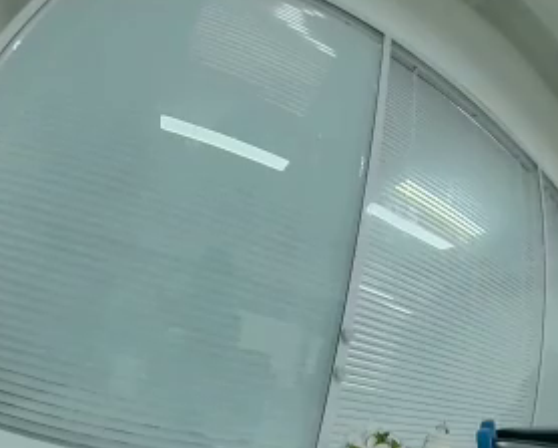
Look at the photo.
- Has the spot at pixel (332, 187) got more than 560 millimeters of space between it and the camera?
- Yes
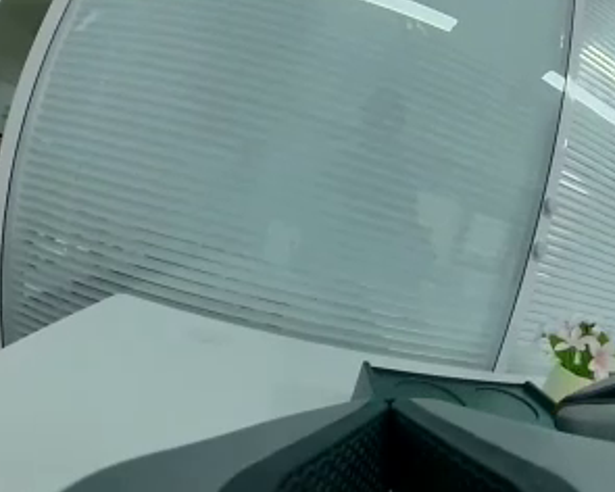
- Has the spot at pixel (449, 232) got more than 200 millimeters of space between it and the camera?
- Yes
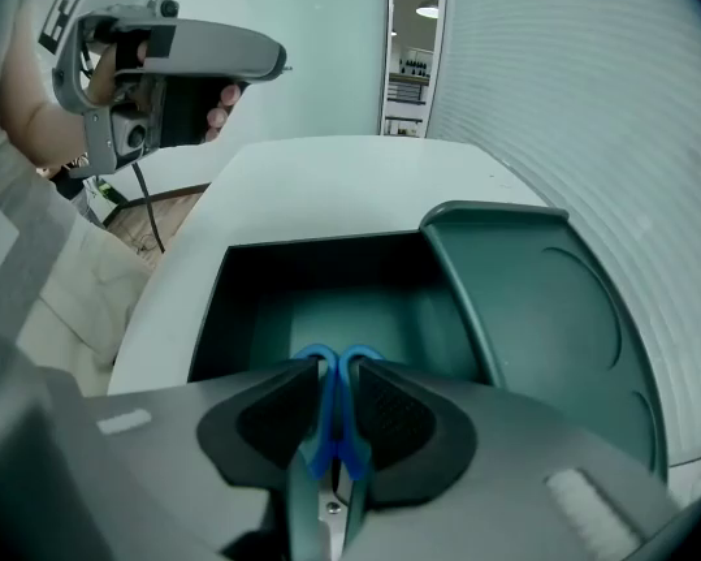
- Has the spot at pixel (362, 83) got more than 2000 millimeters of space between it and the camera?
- No
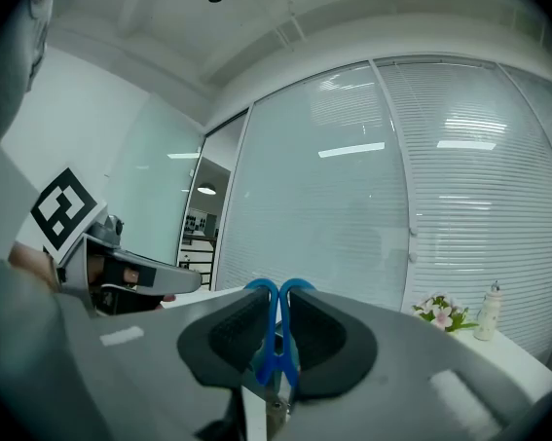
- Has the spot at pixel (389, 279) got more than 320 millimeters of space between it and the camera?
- Yes
